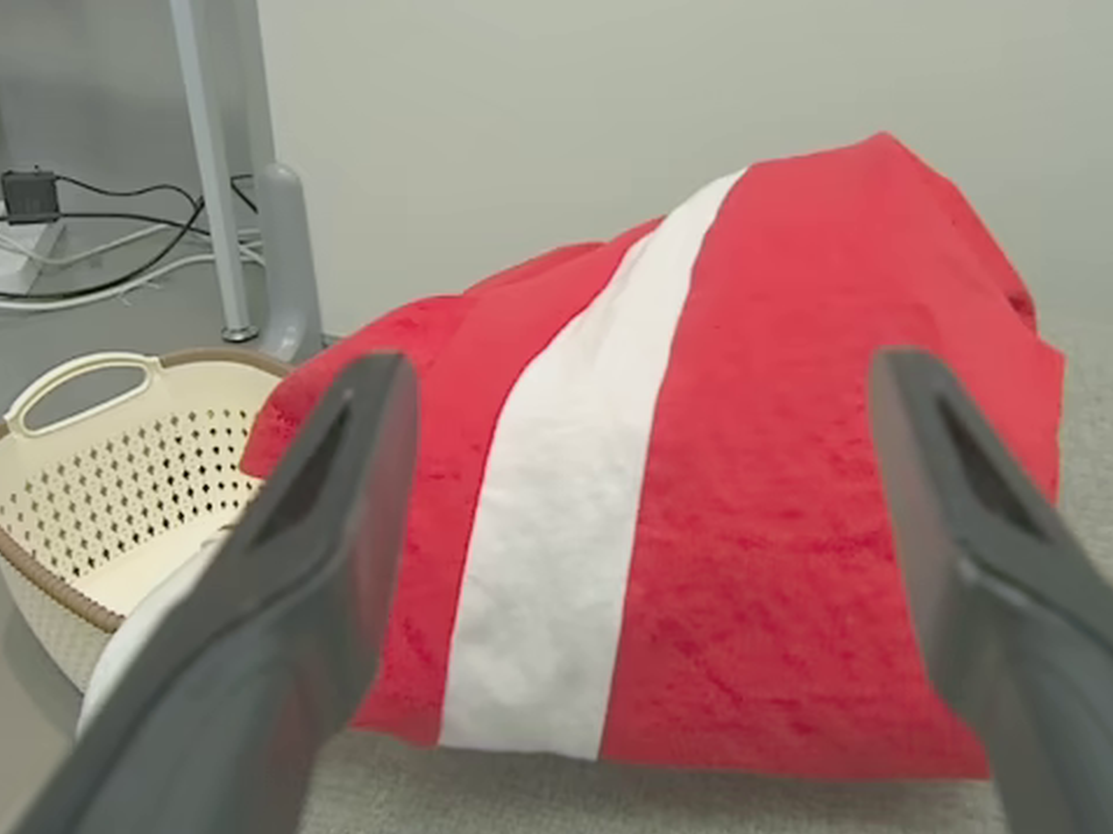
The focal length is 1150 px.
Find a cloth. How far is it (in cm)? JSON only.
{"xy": [653, 604], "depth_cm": 23.8}
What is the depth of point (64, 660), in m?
0.725
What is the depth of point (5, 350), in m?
1.201
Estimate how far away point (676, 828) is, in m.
0.262
